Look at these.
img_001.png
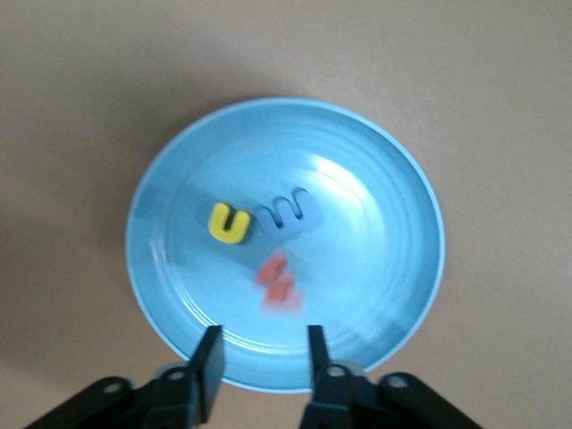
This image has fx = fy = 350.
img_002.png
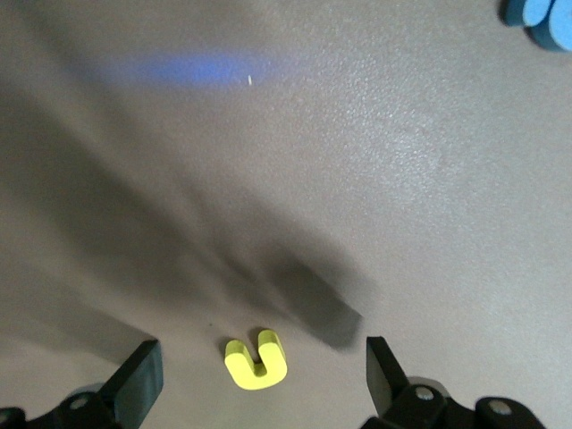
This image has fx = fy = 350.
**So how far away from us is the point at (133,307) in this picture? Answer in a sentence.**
The point at (133,307) sits about 13.3 cm away.

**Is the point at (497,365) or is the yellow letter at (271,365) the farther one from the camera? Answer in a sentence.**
The point at (497,365) sits farther back.

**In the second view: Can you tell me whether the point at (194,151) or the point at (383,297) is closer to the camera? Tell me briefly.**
The point at (194,151), I think.

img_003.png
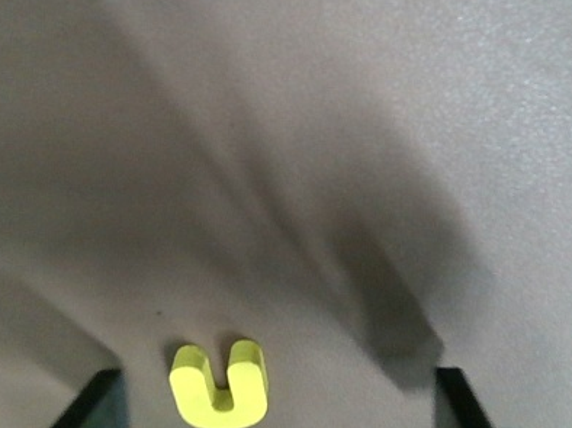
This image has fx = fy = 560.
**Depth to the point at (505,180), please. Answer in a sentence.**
I'd estimate 12.2 cm.

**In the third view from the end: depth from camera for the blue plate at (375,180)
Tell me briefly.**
21.6 cm, roughly.

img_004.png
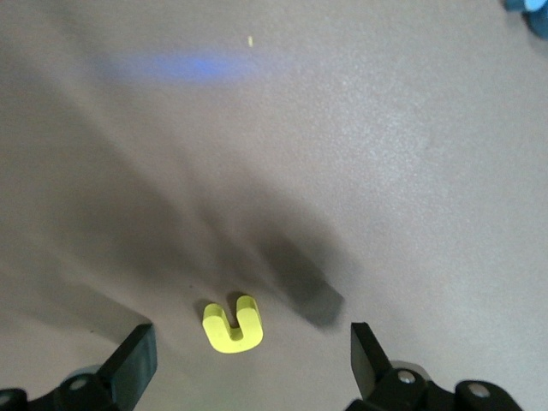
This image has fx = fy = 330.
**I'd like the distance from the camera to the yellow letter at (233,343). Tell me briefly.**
Somewhere near 14.2 cm.

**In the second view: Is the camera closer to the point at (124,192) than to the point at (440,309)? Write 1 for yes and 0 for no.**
1

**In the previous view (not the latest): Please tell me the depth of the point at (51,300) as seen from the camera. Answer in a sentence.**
I'd estimate 14.1 cm.

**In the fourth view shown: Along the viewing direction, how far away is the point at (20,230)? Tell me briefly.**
11.8 cm from the camera.

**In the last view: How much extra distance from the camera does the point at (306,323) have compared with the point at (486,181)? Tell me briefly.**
Looks like 2.1 cm.

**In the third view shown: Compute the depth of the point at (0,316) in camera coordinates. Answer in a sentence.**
It's roughly 14.4 cm from the lens.

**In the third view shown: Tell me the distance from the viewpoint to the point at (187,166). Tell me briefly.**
Around 12.2 cm.

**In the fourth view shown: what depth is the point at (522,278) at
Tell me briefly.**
Somewhere near 15.7 cm.

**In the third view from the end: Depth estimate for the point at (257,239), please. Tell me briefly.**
12.7 cm from the camera.

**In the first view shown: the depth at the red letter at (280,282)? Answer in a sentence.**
The camera is 23.7 cm from the red letter at (280,282).

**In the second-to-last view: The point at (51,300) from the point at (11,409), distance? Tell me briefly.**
Looks like 4.1 cm.

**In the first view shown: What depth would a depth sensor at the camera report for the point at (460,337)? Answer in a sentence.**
Its depth is about 25.5 cm.

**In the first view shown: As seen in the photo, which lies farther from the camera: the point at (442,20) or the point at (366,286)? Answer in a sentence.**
The point at (366,286), it's more distant.

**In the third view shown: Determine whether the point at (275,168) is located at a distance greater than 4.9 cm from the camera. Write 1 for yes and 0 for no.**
1

